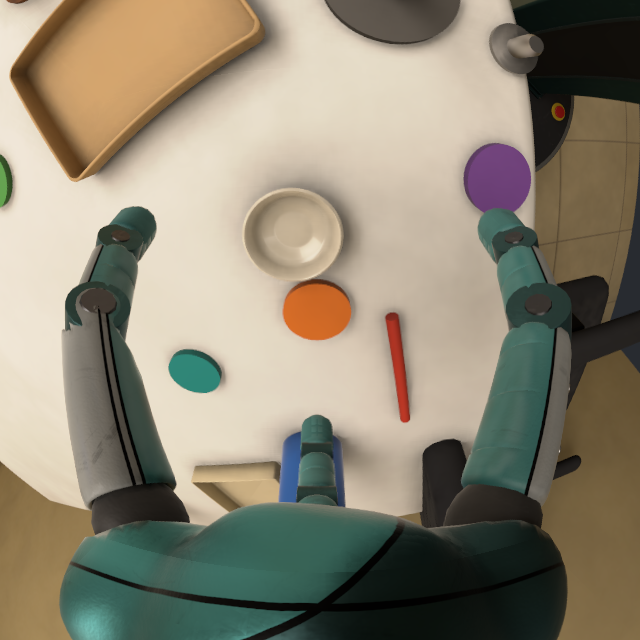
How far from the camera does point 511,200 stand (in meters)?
0.201

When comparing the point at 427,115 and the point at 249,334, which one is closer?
the point at 427,115

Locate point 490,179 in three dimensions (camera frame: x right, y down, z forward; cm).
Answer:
(12.2, -10.1, 19.4)

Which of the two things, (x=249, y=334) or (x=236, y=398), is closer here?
(x=249, y=334)

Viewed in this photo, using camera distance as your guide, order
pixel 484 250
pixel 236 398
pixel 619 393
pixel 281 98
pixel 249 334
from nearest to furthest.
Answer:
pixel 281 98 → pixel 484 250 → pixel 249 334 → pixel 236 398 → pixel 619 393

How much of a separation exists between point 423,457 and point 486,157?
15.05 inches

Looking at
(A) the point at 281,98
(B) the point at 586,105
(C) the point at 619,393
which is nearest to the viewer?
(A) the point at 281,98

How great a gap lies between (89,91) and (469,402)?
0.481m

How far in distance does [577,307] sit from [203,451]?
2.431ft

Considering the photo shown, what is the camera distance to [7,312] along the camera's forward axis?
26.6 centimetres

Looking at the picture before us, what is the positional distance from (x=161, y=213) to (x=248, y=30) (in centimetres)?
14.7

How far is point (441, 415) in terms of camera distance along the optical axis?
36.1 cm

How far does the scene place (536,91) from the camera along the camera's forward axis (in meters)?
0.503

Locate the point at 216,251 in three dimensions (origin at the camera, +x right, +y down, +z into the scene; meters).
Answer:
(-0.080, -0.053, 0.237)

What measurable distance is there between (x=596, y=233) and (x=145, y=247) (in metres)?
1.527

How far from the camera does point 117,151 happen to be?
0.184 m

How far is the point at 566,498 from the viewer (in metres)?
0.647

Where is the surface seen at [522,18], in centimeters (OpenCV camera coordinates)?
(34.7, -51.7, 29.5)

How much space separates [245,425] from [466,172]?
1.142 ft

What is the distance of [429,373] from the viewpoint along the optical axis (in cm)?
31.7

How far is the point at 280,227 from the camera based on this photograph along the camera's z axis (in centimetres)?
22.0

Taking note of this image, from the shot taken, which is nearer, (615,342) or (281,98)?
(281,98)

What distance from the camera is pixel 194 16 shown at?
0.426ft
